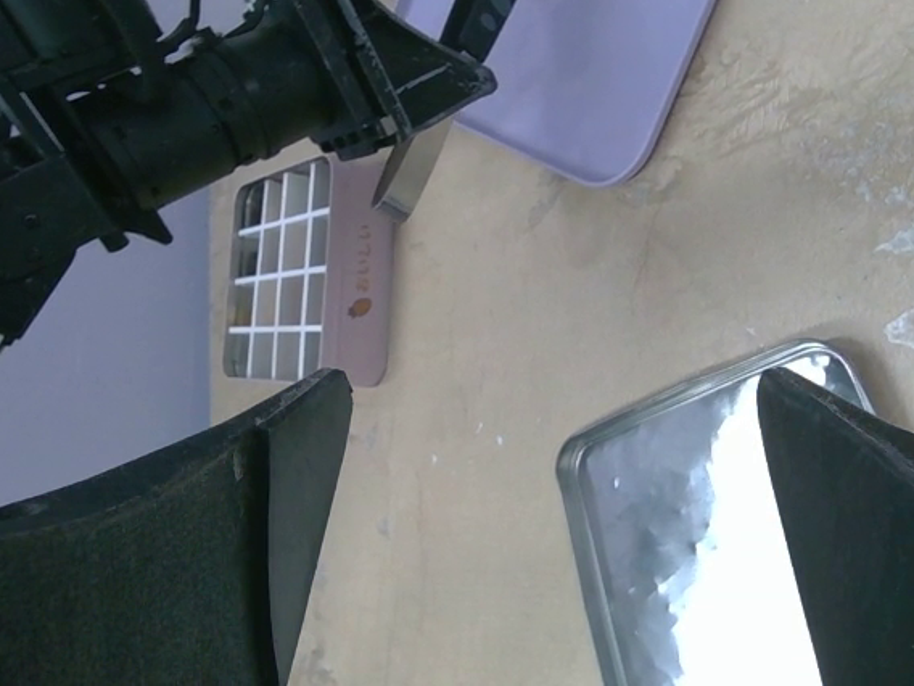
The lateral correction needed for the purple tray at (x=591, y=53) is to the right.
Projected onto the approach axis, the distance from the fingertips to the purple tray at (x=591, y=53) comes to 313 millimetres.
